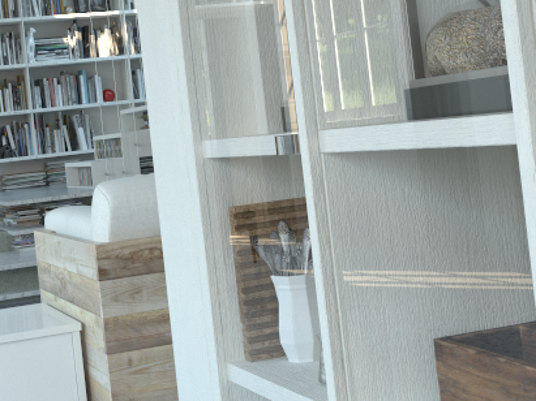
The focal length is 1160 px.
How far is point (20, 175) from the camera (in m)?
9.33
